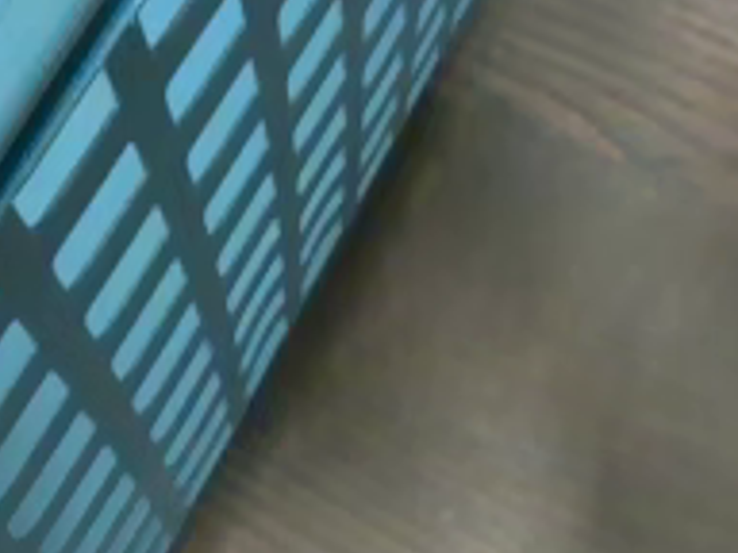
Question: Camera distance of pixel [540, 113]?
Answer: About 18.1 inches.

Question: what depth is pixel [693, 447] at
Answer: About 15.7 inches.

Question: From this vantage point, how far off is pixel [697, 316]?
Answer: About 16.5 inches.

Question: Pixel [563, 428] is less than 9 inches from camera, true? Answer yes or no.
Answer: No.

